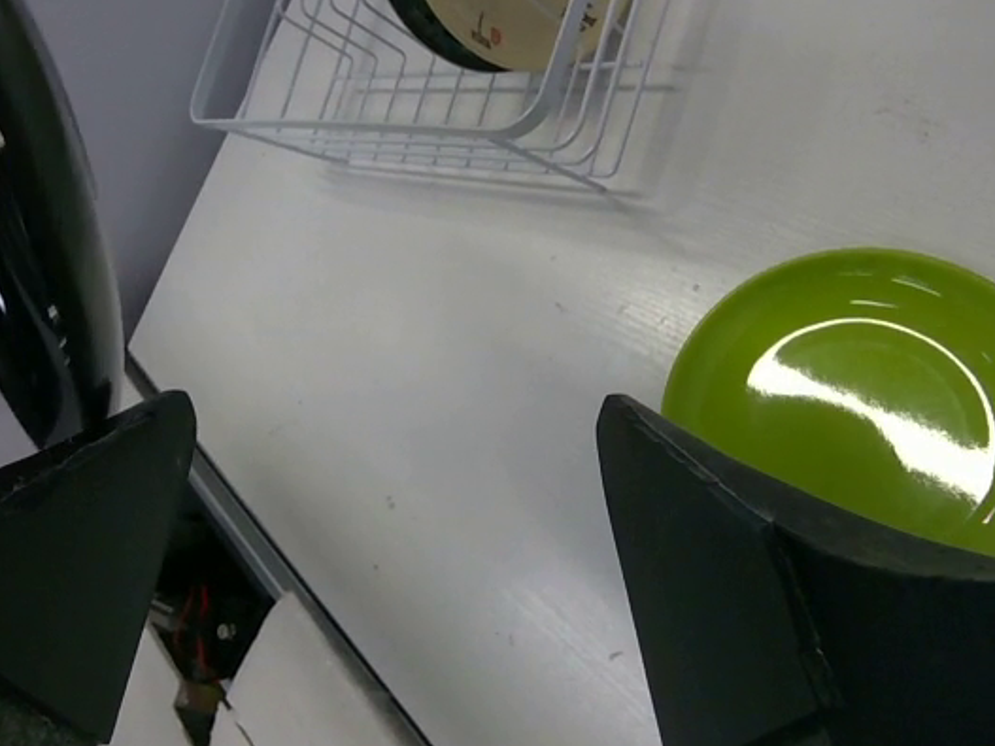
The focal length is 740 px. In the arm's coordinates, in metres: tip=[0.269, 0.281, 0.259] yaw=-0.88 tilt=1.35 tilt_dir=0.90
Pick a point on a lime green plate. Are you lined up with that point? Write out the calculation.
Lime green plate: pixel (846, 373)
Going straight down, the gripper lands at: (785, 523)
Gap right in the image ≈ 0.037 m
Gap up in the image ≈ 0.057 m
Image right, in the arm's axes = (cos(yaw), sin(yaw)) = (cos(-0.88), sin(-0.88)) = (0.637, -0.771)
Image up, in the arm's axes = (-sin(yaw), cos(yaw)) = (0.771, 0.637)
Move = gap right · image right + gap up · image up = 0.037 · (0.637, -0.771) + 0.057 · (0.771, 0.637) = (0.068, 0.008) m
Goal = tip + move = (0.269, 0.281) + (0.068, 0.008) = (0.337, 0.289) m
Length of the move = √(0.068² + 0.008²) = 0.068 m
Lined up (within 0.02 m)? 0.068 ≥ 0.02, so no
